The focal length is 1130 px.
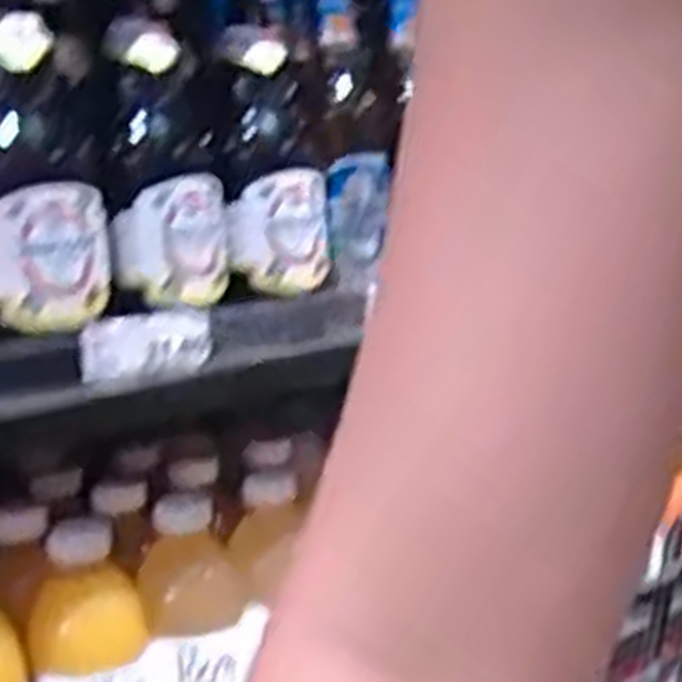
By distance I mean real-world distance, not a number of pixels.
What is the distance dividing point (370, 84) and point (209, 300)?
9.33 inches

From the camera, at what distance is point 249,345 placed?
32.18 inches

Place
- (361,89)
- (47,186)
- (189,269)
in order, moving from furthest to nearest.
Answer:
(361,89)
(189,269)
(47,186)

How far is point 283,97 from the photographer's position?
0.86 meters

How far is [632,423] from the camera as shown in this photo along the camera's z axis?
25.0 centimetres

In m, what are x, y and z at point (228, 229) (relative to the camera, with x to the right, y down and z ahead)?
(-0.078, -0.077, 0.808)

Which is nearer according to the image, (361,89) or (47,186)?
(47,186)

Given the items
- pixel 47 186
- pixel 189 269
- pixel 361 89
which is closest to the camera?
pixel 47 186

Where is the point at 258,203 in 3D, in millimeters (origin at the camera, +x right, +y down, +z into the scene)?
(-58, -98, 821)

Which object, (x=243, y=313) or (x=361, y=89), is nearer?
(x=243, y=313)

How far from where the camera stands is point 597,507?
25.2 centimetres

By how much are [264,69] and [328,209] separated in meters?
0.11

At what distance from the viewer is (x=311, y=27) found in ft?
2.89

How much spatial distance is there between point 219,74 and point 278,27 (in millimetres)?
72

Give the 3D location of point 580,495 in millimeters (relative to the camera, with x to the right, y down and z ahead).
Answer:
(54, 35, 251)

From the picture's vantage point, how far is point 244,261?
0.82 meters

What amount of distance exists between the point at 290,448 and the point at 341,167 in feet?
0.88

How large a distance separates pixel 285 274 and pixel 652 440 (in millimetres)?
606

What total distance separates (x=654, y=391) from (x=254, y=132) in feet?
2.07

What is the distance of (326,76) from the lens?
893 millimetres

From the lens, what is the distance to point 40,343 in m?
0.71

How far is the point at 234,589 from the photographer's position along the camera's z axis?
850mm

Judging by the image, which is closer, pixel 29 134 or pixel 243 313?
pixel 29 134
